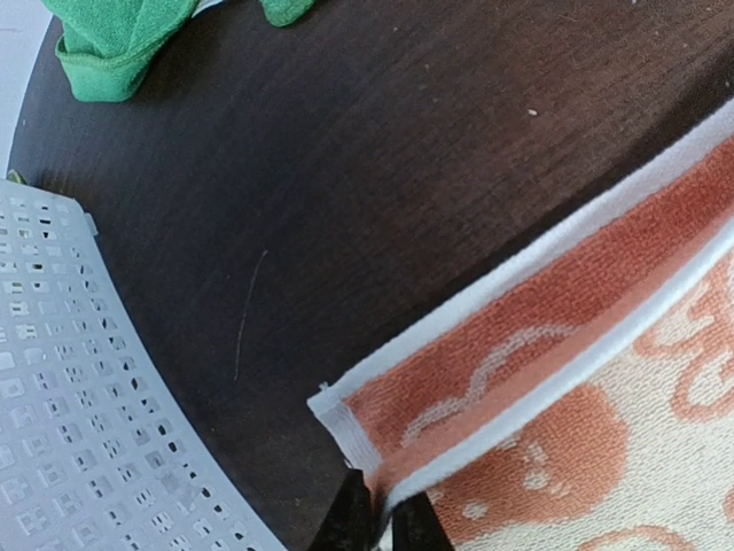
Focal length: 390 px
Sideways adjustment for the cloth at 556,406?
4.2 centimetres to the right

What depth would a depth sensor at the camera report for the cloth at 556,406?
8.3 centimetres

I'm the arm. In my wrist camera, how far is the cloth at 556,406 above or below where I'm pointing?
2.6 centimetres up

